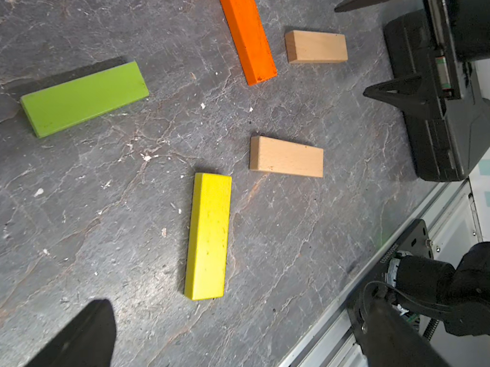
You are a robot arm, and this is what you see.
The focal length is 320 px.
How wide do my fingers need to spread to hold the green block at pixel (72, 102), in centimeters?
2.5 centimeters
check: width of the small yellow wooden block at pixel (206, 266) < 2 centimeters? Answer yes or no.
No
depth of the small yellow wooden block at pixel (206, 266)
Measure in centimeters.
24.7 centimeters
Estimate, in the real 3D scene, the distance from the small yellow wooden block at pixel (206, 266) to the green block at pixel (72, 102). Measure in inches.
5.8 inches
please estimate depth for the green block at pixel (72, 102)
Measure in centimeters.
20.2 centimeters
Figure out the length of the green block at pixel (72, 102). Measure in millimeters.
74 millimeters
